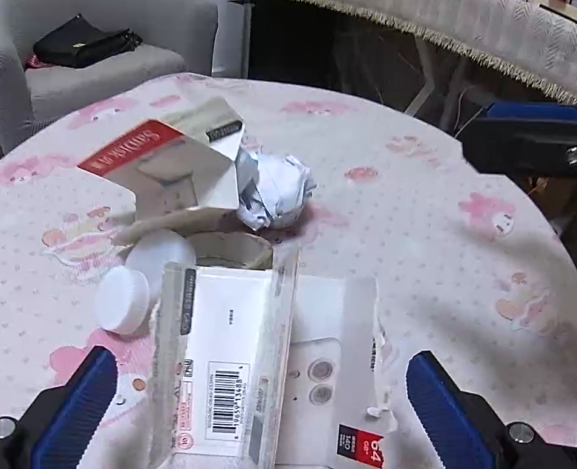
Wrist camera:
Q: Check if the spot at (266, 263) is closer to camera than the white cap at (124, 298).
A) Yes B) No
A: B) No
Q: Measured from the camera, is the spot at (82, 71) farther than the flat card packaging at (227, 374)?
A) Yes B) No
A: A) Yes
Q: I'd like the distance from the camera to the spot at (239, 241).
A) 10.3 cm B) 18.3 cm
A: B) 18.3 cm
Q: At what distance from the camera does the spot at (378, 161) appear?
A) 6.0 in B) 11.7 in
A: B) 11.7 in
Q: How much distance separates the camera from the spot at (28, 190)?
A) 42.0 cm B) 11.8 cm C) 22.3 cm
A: C) 22.3 cm
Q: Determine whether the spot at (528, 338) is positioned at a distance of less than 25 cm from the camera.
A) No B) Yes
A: B) Yes
